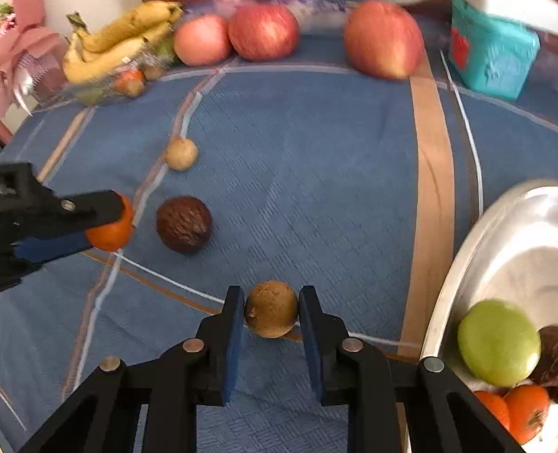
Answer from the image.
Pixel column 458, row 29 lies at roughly 168 mm from the camera.
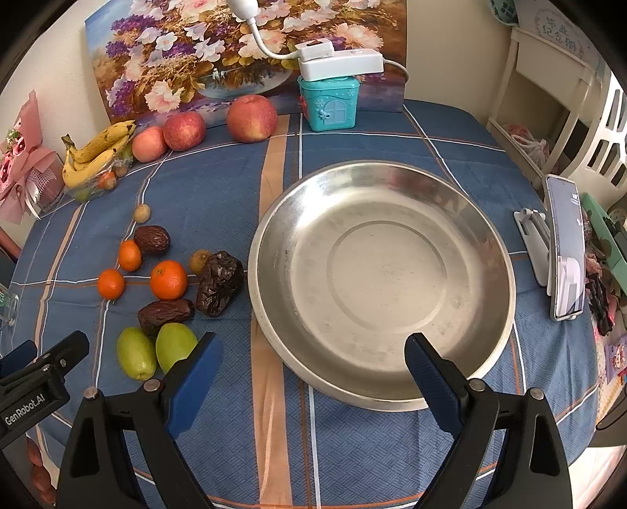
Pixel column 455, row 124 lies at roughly 340 mm from the camera.
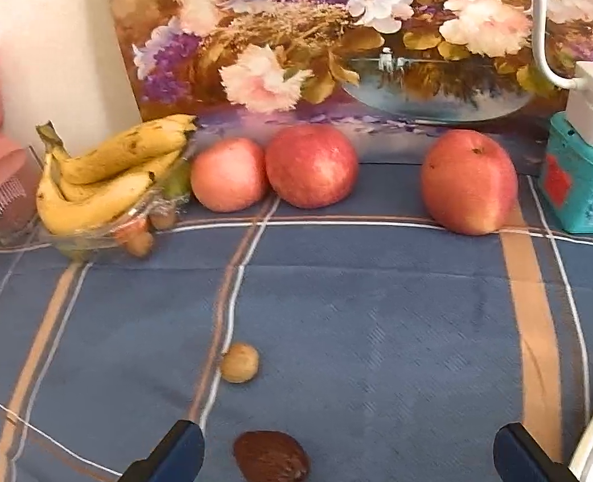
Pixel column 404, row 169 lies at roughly 316 mm from the camera.
